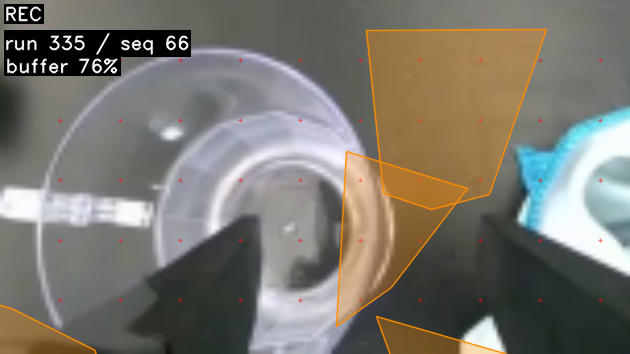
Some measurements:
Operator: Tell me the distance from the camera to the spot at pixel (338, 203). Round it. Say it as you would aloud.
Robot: seventeen centimetres
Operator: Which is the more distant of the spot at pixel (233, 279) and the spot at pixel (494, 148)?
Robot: the spot at pixel (494, 148)
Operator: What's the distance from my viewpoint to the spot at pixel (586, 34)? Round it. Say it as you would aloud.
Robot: seventeen centimetres
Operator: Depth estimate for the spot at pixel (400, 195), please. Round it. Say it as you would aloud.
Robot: seventeen centimetres
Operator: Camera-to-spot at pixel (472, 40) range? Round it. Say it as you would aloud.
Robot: seventeen centimetres
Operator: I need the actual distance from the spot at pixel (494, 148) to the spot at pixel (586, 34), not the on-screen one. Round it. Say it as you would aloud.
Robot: five centimetres
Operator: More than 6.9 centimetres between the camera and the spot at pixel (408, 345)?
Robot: yep
